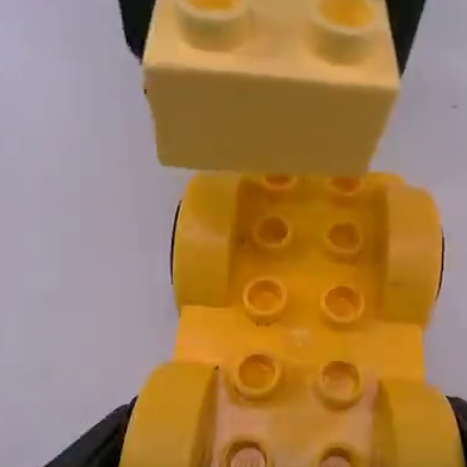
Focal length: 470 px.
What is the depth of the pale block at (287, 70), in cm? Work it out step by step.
Physical size ≈ 3.2 cm
Endpoints: (143, 70), (398, 70)
Size in the image = 398 - 143 = 255 px
Distance = focal length · physical size / size in the image = 470 · 3.2 / 255 = 5.9 cm
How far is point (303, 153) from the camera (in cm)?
6.8
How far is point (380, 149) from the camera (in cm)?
15.3
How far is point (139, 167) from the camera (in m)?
0.140
